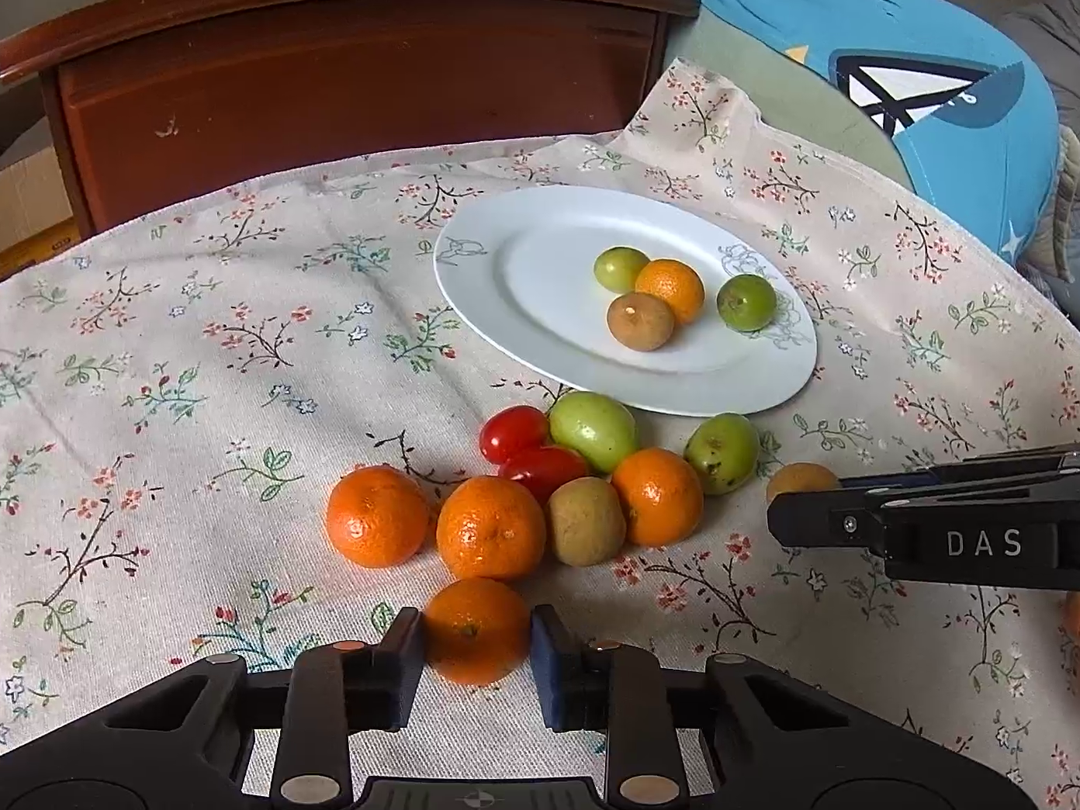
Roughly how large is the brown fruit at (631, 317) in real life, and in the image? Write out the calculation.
Physical size ≈ 3.0 cm
Edge pixels: (608, 309), (672, 333)
Size in the image = sqrt((672 - 608)^2 + (333 - 309)^2) = 68 px
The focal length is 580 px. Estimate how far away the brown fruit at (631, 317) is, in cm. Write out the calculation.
Distance from the camera = focal length * physical size / size in the image = 580 * 3.0 / 68 = 25.6 cm
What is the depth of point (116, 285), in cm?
27.0
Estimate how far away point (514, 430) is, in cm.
20.2
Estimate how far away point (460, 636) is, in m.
0.138
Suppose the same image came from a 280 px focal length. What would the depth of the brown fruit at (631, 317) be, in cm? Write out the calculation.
Distance from the camera = focal length * physical size / size in the image = 280 * 3.0 / 68 = 12.4 cm
